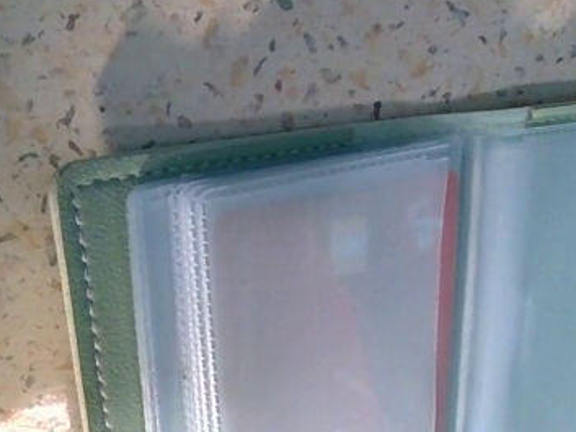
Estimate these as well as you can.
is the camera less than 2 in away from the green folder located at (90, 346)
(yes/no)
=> no
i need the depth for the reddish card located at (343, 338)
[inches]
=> 5 in
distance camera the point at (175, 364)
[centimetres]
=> 11 cm
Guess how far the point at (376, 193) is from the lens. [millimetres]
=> 123 mm
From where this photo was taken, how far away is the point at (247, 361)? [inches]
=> 5 in
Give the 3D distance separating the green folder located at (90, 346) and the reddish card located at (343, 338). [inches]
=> 2 in
